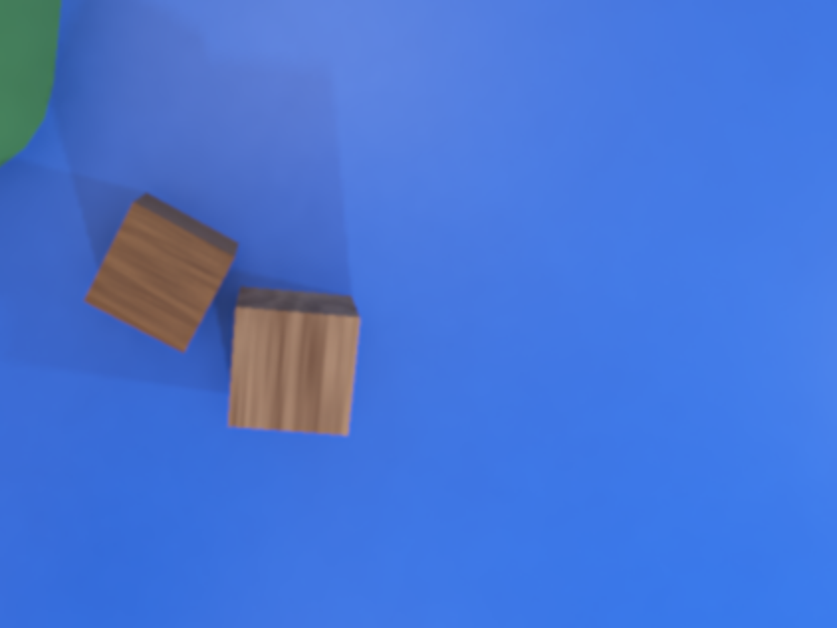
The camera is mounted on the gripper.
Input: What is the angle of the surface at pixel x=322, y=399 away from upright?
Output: ~90°
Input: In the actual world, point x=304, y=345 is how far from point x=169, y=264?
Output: ~43mm
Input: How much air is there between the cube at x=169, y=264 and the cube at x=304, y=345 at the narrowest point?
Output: ~6mm
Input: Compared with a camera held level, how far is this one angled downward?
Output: ~77°
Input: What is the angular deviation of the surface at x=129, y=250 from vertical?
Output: ~90°
